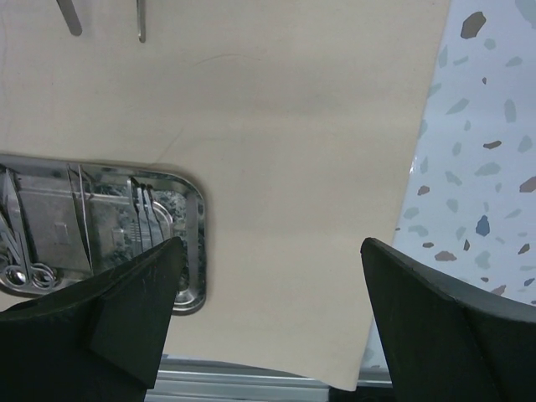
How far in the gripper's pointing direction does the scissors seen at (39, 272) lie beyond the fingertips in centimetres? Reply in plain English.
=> I'd say 9 cm.
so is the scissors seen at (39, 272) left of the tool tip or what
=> Yes
